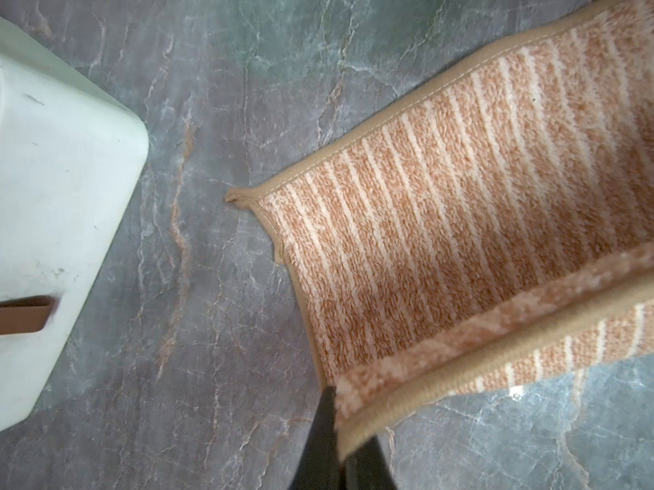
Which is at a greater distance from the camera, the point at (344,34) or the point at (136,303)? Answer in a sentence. Of the pair the point at (344,34) and the point at (136,303), the one farther out is the point at (136,303).
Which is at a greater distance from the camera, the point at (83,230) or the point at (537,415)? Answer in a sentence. Of the pair the point at (83,230) and the point at (537,415), the one farther out is the point at (83,230).
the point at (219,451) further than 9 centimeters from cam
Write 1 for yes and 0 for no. 1
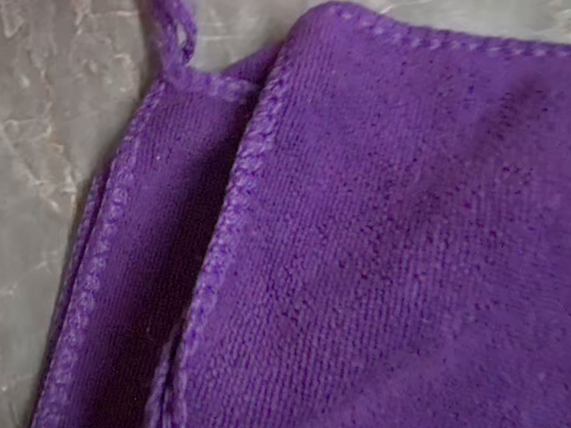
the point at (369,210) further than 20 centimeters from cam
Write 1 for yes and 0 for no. 0
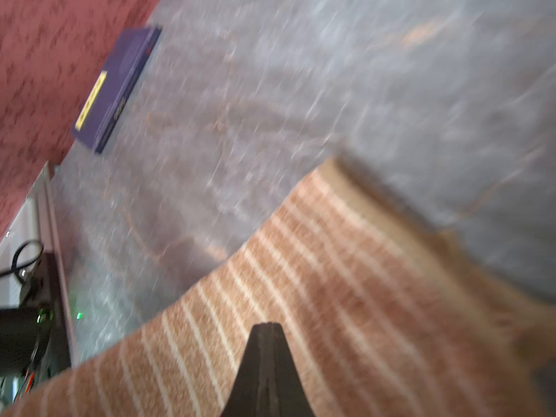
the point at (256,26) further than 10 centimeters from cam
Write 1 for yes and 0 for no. 1
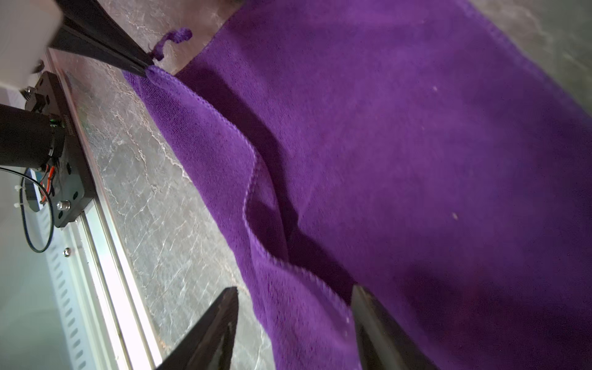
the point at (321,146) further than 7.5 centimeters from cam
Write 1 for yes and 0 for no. 1
